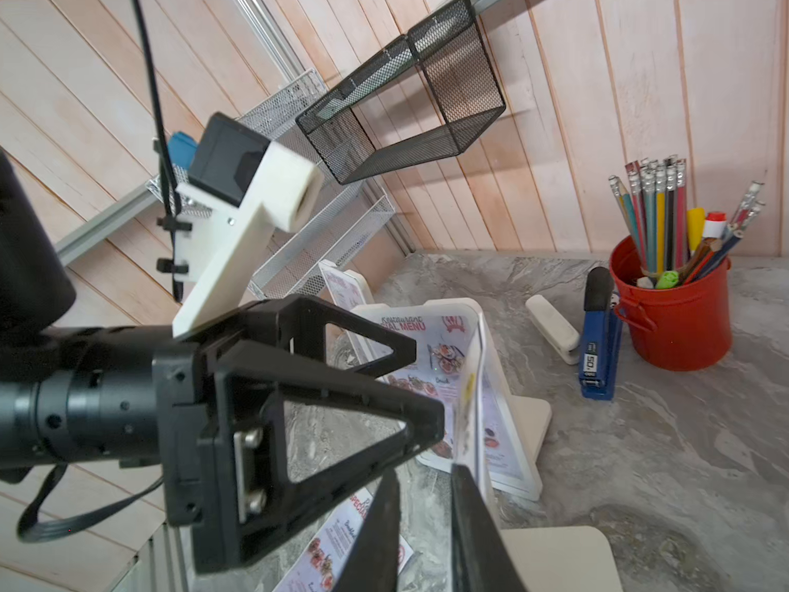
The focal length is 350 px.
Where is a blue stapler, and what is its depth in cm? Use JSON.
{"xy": [601, 323], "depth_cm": 40.7}
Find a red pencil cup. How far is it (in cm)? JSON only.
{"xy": [677, 318], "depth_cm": 32.9}
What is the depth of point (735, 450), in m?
0.303
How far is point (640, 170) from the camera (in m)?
0.328
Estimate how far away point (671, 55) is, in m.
0.367
